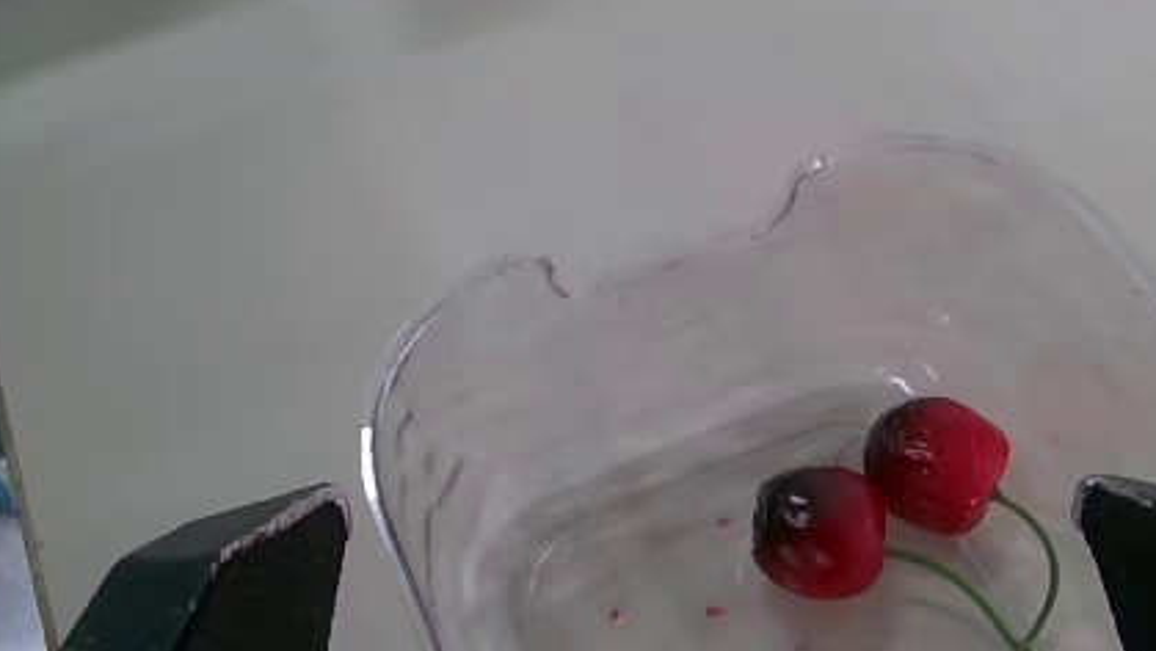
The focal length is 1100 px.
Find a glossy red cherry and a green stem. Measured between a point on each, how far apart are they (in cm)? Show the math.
Glossy red cherry: at (818, 514), depth ≈ 23.7 cm
Green stem: at (922, 561), depth ≈ 25.1 cm
Offset across the image ≈ 2.9 cm
Depth offset = 25.1 - 23.7 = 1.4 cm
Distance = √(offset across the image² + depth offset²) = √(2.9² + 1.4²) = 3.2 cm
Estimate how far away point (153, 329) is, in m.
0.287
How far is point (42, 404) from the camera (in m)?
0.276
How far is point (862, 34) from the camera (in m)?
0.343
